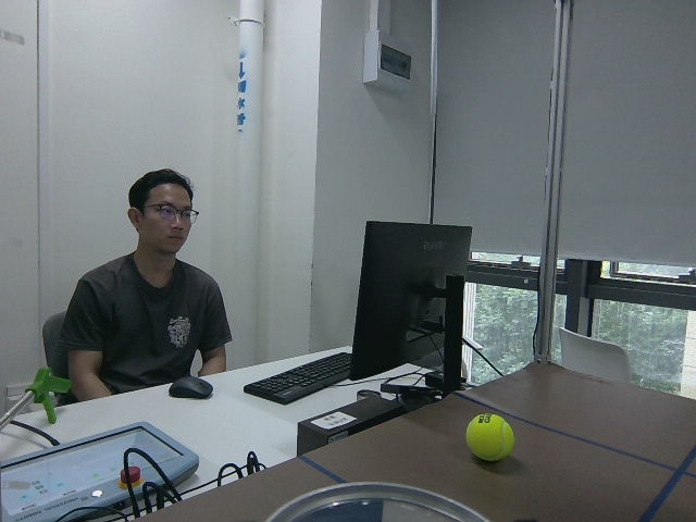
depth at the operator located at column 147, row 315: 5.0 ft
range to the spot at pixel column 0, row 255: 6.4 ft
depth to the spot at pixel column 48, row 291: 6.7 ft
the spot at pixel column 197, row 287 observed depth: 5.4 ft
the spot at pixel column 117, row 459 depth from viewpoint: 2.8 ft
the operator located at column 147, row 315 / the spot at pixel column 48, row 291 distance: 2.7 ft
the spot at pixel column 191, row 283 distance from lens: 5.3 ft
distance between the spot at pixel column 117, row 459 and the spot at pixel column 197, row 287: 2.8 ft
